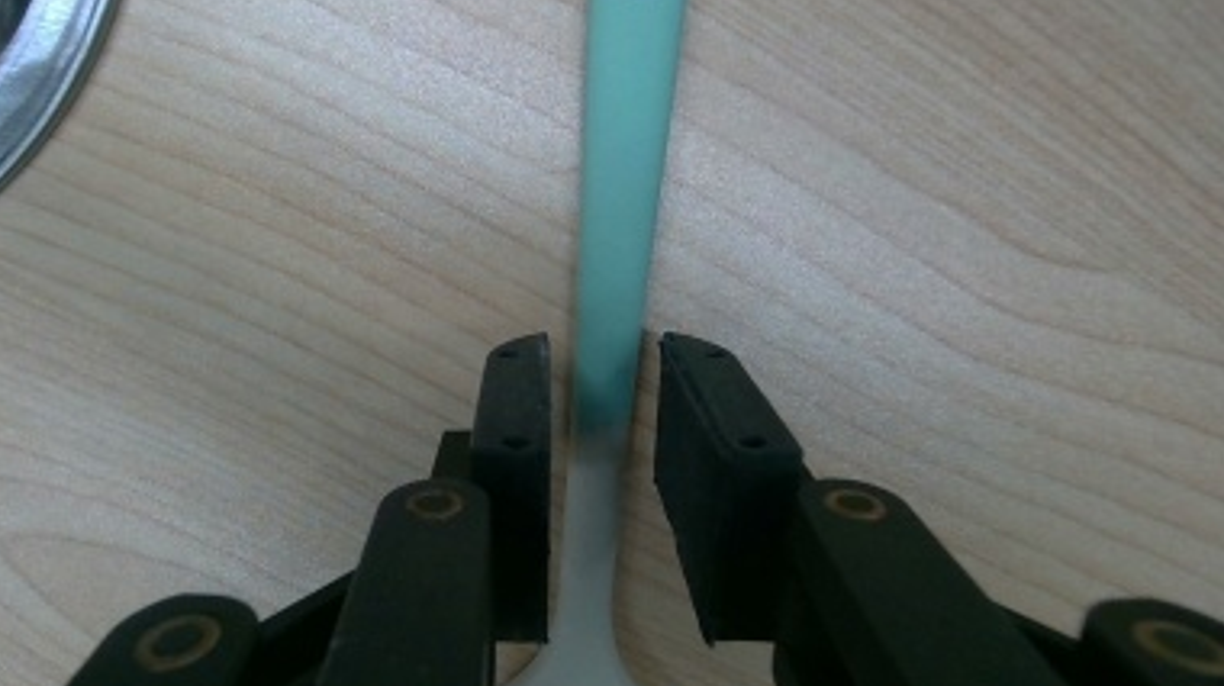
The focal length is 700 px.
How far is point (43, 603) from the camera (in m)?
0.122
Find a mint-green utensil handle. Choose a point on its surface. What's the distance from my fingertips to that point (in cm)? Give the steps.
Where the fingertips would meet: pixel (601, 388), depth ≈ 11.2 cm
Mint-green utensil handle: pixel (616, 304), depth ≈ 10.5 cm
Forward = object depth − fingertip depth = 10.5 − 11.2 = -0.7 cm
Right of the fingertips ≈ 0.2 cm
Down from the fingertips ≈ -1.3 cm
Straight-line distance = √(forward² + right² + down²) = √((-0.7)² + 0.2² + (-1.3)²) = 1.5 cm
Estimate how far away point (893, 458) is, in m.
0.116
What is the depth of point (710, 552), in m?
0.075
